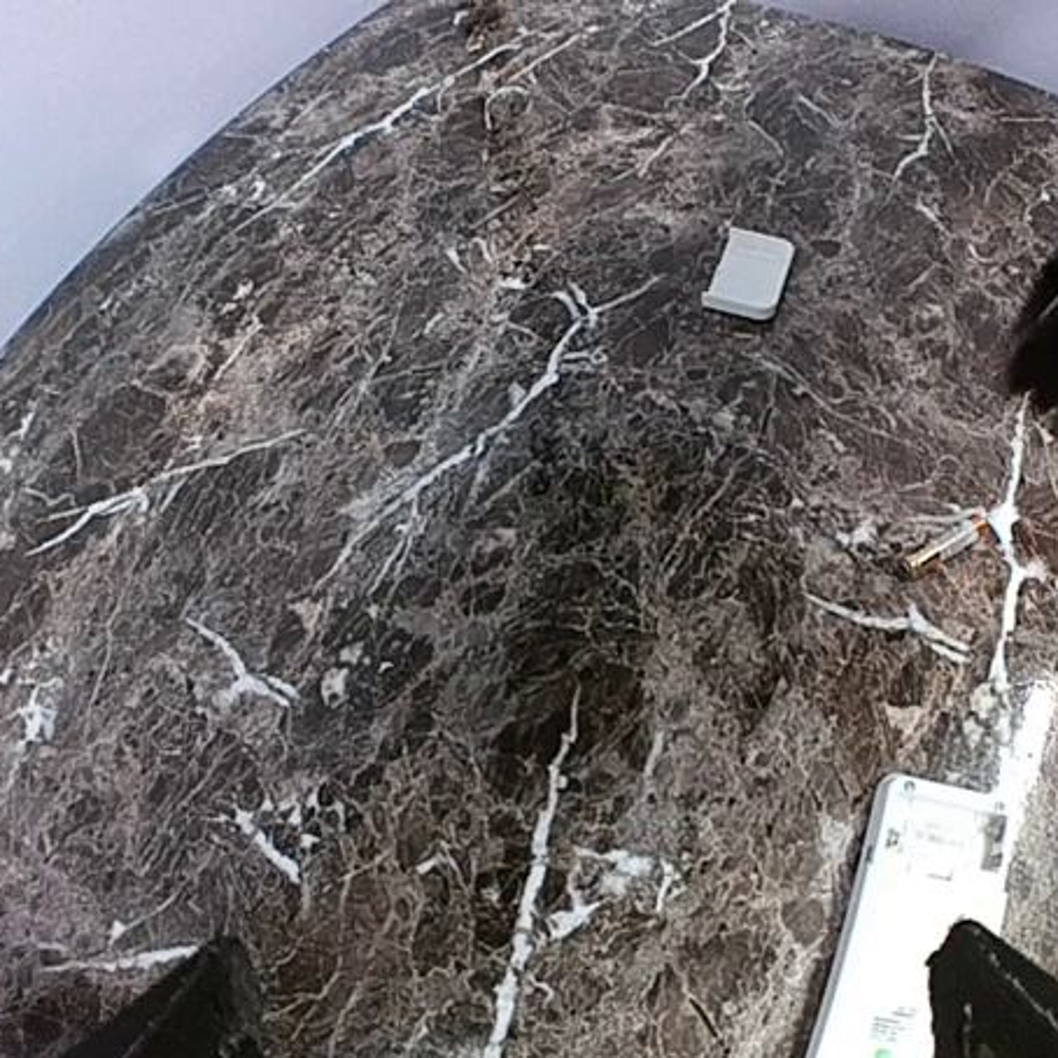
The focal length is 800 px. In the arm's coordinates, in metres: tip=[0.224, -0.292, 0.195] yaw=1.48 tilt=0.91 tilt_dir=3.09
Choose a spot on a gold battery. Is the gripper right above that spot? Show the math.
Gold battery: at (975, 530)
Where the gripper would land: (626, 964)
Error right in the picture ≈ 0.152 m
Error up in the picture ≈ 0.158 m
Picture right, in the arm's axes = (cos(yaw), sin(yaw)) = (cos(1.48), sin(1.48)) = (0.091, 0.996)
Picture up, in the arm's axes = (-sin(yaw), cos(yaw)) = (-0.996, 0.091)
Move = error right × picture right + error up × picture up = 0.152 × (0.091, 0.996) + 0.158 × (-0.996, 0.091) = (-0.144, 0.166) m
New position = tip + move = (0.224, -0.292) + (-0.144, 0.166) = (0.080, -0.126) m
Length of the move = √((-0.144)² + 0.166²) = 0.220 m
Lined up (within 0.02 m)? 0.220 ≥ 0.02, so no
